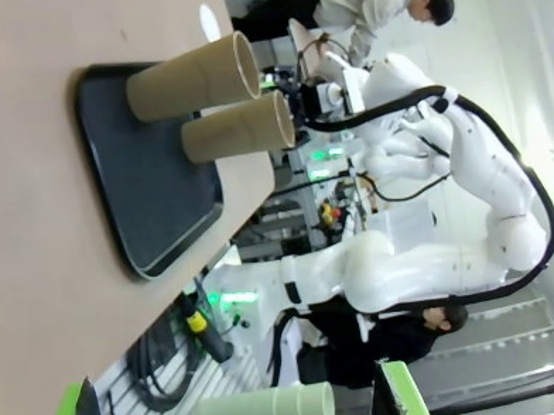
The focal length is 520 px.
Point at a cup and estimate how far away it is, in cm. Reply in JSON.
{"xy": [216, 74], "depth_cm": 59.3}
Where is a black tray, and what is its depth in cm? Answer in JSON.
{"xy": [160, 198], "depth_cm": 68.0}
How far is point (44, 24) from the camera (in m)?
0.517
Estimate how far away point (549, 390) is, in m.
0.633
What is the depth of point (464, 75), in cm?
469.6
